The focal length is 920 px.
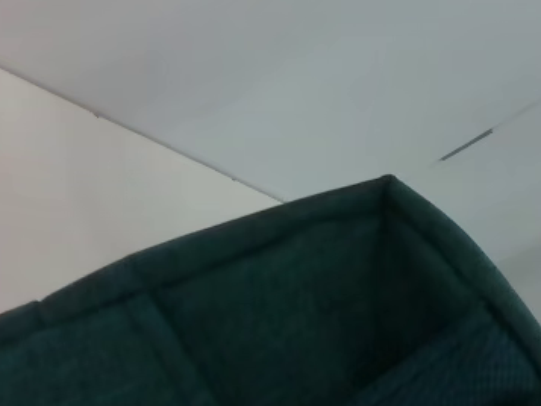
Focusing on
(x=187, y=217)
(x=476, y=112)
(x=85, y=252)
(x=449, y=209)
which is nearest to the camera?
(x=85, y=252)

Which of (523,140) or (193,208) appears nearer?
(193,208)

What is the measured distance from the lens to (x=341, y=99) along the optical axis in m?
0.553

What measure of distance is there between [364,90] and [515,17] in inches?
3.84

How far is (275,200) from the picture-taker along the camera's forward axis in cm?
63.9

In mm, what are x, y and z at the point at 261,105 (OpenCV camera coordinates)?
(-5, -56, 531)

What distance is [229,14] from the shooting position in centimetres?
45.4

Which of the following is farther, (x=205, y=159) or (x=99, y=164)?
(x=205, y=159)

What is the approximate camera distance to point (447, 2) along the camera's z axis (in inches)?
19.78

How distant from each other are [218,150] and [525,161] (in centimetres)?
28.0

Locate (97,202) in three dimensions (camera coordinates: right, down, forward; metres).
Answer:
(-0.083, 0.000, 0.451)

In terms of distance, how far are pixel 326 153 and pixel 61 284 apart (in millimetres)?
254

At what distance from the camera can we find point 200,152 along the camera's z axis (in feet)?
1.824

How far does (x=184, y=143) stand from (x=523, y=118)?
25.7cm

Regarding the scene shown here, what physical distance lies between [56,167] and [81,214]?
2.5 cm

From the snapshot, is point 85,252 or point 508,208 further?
point 508,208

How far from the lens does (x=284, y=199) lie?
643mm

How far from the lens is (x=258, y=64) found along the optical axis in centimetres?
49.7

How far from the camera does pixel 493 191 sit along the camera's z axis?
75.2 centimetres

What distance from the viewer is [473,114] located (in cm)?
62.4

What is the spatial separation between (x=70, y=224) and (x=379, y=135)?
0.251m

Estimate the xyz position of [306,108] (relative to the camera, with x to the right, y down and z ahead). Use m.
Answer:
(0.022, -0.056, 0.549)

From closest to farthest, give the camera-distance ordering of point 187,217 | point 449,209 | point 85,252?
point 85,252 < point 187,217 < point 449,209
